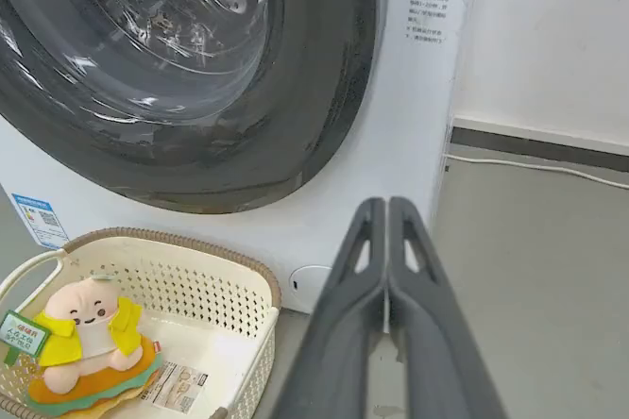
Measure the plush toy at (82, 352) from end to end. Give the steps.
True size ≈ 14.2 cm
Edges: (49, 299), (115, 404)
Size in the image = √((115 - 49)² + (404 - 299)²) = 124 px
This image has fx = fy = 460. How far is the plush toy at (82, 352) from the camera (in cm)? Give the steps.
Distance = focal length × true size / size in the image = 460 × 14.2 / 124 = 52.7 cm
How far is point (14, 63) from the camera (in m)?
0.465
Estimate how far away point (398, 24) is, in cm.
36.4
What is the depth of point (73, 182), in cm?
59.6
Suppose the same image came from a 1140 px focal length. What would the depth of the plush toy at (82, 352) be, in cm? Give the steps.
Distance = focal length × true size / size in the image = 1140 × 14.2 / 124 = 130.5 cm
